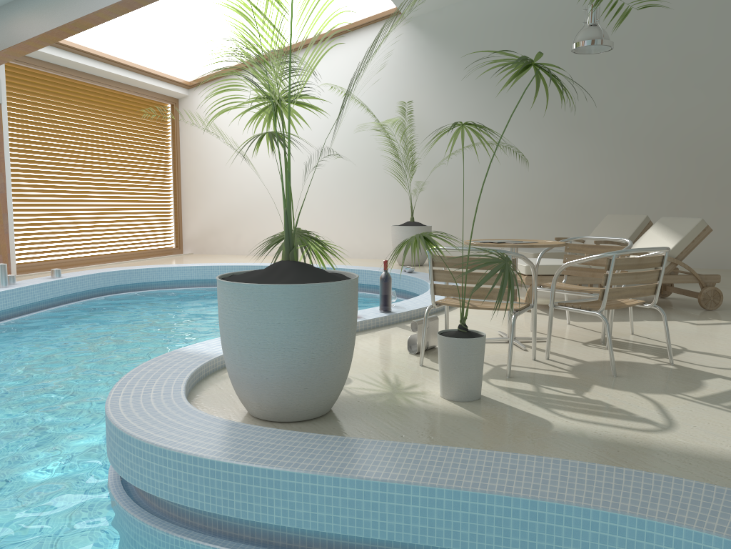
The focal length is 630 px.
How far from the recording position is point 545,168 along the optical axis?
34.4ft

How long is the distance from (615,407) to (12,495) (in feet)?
9.07

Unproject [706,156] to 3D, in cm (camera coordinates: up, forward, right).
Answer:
(183, 978, 527)

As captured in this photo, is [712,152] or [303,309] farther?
[712,152]

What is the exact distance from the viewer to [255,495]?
7.23 ft

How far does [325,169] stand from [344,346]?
903cm

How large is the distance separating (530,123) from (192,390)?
28.2 feet

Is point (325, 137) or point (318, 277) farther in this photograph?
point (325, 137)

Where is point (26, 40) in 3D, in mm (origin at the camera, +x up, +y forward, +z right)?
(2666, 7218, -3862)

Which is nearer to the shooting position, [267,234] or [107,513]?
[107,513]

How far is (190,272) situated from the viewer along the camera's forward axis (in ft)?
30.6

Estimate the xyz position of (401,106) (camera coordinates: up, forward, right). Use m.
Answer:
(2.94, 11.05, 0.63)

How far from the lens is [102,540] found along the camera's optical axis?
234 cm

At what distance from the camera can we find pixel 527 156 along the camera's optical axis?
10.5m

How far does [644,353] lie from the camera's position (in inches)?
166

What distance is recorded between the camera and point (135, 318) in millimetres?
6887

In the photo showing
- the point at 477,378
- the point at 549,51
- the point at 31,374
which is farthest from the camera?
the point at 549,51

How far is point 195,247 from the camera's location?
12521 mm

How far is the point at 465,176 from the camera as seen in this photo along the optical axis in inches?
428

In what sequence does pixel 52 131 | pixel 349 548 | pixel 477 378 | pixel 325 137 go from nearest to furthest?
pixel 349 548 → pixel 477 378 → pixel 52 131 → pixel 325 137

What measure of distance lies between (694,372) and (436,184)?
300 inches

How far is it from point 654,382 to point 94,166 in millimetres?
9541

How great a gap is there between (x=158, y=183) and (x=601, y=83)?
26.6ft
